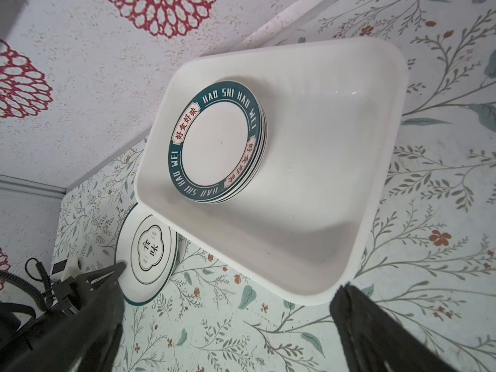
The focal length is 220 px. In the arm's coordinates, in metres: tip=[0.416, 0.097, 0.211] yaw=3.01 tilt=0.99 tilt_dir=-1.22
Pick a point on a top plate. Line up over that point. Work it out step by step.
Top plate: at (214, 143)
Where the gripper would land: (320, 284)
Gap right in the image ≈ -0.141 m
Gap up in the image ≈ 0.180 m
Image right, in the arm's axes = (cos(yaw), sin(yaw)) = (cos(3.01), sin(3.01)) = (-0.991, 0.131)
Image up, in the arm's axes = (-sin(yaw), cos(yaw)) = (-0.131, -0.991)
Move = gap right * image right + gap up * image up = -0.141 * (-0.991, 0.131) + 0.180 * (-0.131, -0.991) = (0.116, -0.197) m
Target = tip + move = (0.416, 0.097) + (0.116, -0.197) = (0.532, -0.100) m
Length of the move = sqrt(0.116^2 + (-0.197)^2) = 0.229 m
Lined up before the move (within 0.02 m)? 0.229 >= 0.02, so no
